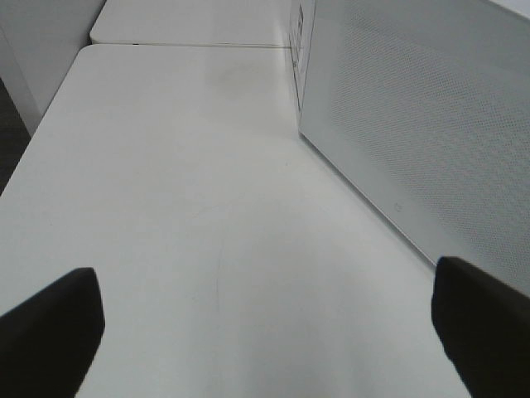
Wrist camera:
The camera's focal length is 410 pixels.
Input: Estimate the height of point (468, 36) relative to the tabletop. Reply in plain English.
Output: Relative to the tabletop, the height of point (468, 36) is 222 mm.
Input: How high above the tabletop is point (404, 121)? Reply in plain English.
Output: Relative to the tabletop, the height of point (404, 121) is 129 mm.
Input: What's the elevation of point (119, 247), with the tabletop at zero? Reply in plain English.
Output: Relative to the tabletop, the height of point (119, 247) is 0 mm.
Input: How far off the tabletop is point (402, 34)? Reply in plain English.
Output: Point (402, 34) is 198 mm above the tabletop.
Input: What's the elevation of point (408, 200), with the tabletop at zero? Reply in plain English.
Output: Measured up from the tabletop, point (408, 200) is at 55 mm.
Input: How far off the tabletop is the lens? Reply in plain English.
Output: The camera is 363 mm above the tabletop.
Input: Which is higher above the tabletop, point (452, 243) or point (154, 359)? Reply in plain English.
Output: Of point (452, 243) and point (154, 359), point (452, 243) is higher.
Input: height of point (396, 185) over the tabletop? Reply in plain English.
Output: Relative to the tabletop, the height of point (396, 185) is 58 mm.
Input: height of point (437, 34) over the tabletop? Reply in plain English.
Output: Measured up from the tabletop, point (437, 34) is at 212 mm.
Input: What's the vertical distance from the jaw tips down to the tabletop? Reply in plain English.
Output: The fingertips are 253 mm off the tabletop.
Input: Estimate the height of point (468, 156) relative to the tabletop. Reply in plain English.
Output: Measured up from the tabletop, point (468, 156) is at 140 mm.
